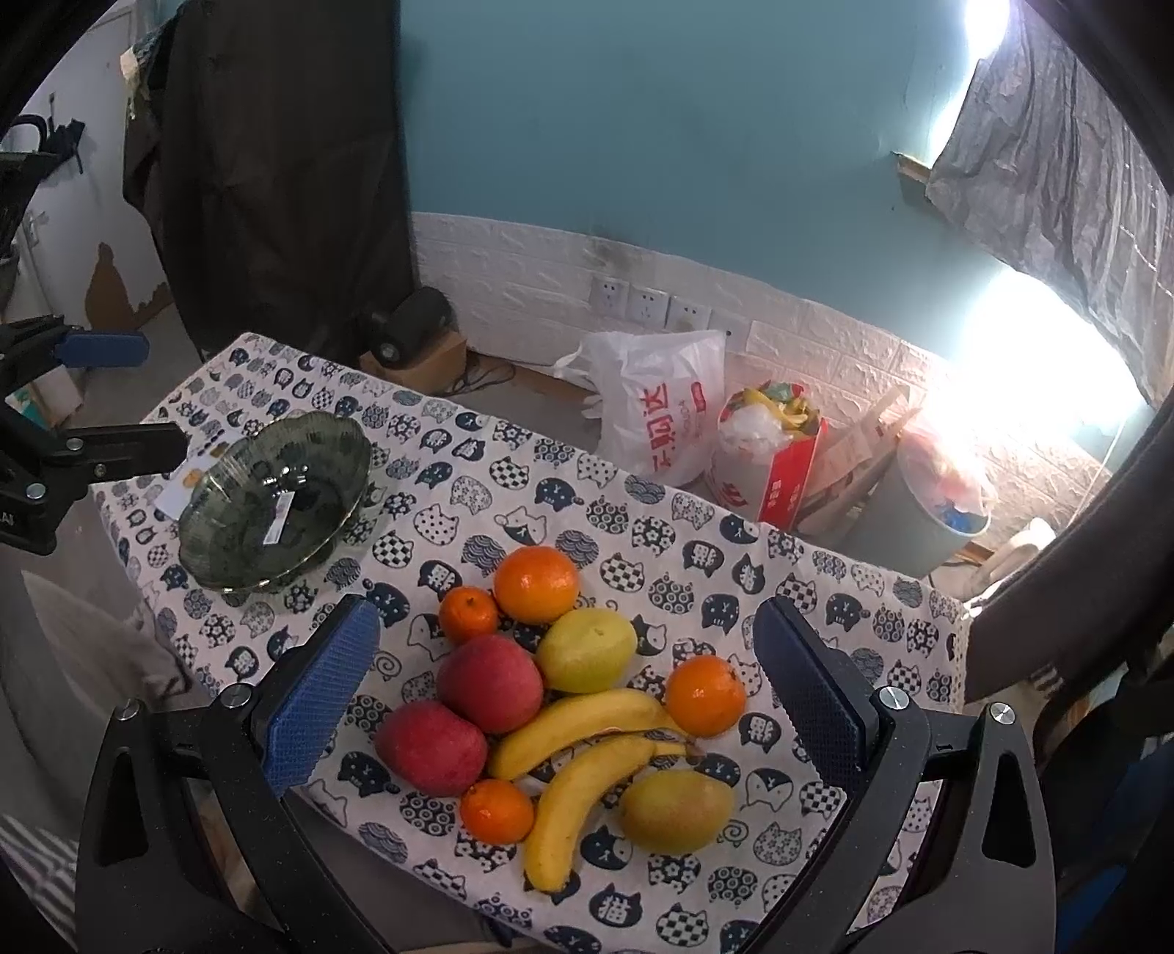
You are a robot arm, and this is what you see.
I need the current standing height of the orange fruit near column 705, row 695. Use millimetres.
50
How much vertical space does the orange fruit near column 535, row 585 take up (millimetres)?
44
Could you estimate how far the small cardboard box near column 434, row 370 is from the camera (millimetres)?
1077
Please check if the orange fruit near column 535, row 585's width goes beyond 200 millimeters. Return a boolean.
False
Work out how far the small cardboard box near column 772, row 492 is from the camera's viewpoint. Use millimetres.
729
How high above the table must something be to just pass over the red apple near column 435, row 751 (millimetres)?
66
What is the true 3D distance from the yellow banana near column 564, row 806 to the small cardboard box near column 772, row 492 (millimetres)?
633
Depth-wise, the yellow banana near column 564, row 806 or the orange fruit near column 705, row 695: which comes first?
yellow banana
